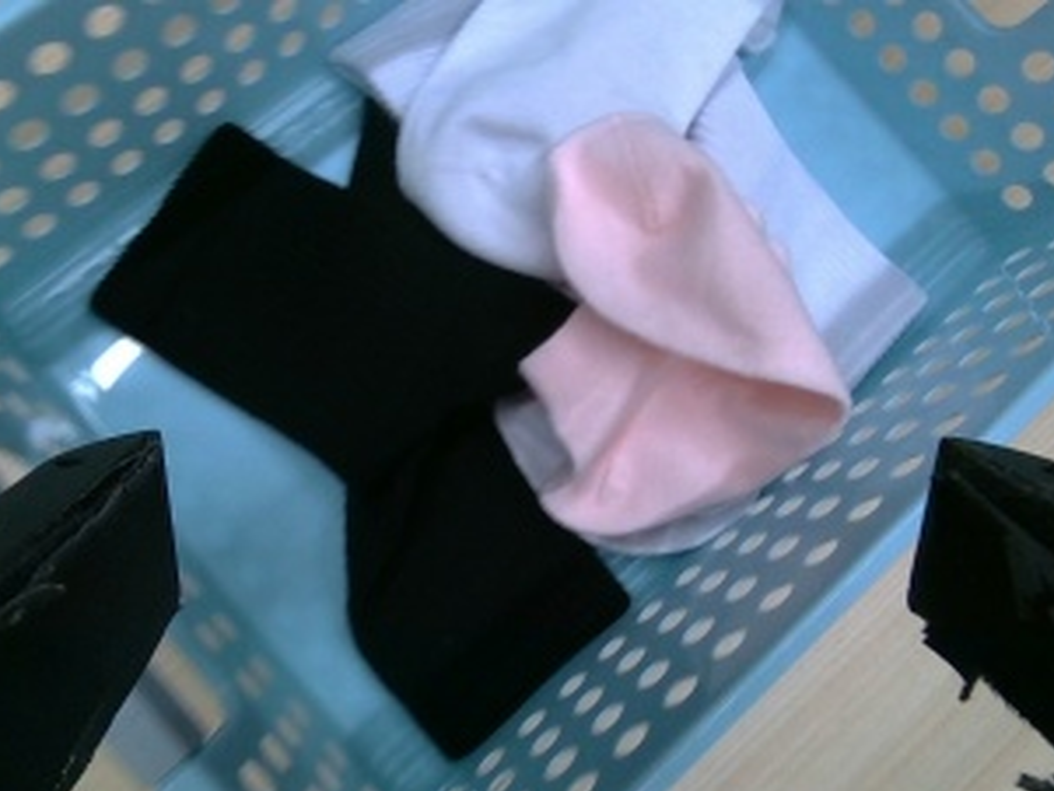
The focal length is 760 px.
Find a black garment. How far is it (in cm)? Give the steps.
Pixel: (288, 285)
Edges: (207, 144), (590, 640)
Apparent size = sqrt((590 - 207)**2 + (640 - 144)**2) = 627 px
True size ~ 19.0 cm
Depth = focal length * true size / apparent size = 760 * 19.0 / 627 = 23.0 cm
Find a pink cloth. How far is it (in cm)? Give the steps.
Pixel: (688, 379)
Edges: (551, 157), (723, 501)
Apparent size = sqrt((723 - 551)**2 + (501 - 157)**2) = 385 px
True size ~ 10.7 cm
Depth = focal length * true size / apparent size = 760 * 10.7 / 385 = 21.1 cm
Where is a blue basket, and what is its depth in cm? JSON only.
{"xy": [1006, 138], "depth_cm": 23.5}
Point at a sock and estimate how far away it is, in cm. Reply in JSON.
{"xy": [558, 61], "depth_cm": 22.3}
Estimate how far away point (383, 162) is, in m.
0.234
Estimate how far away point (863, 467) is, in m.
0.198
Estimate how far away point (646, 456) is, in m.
0.215
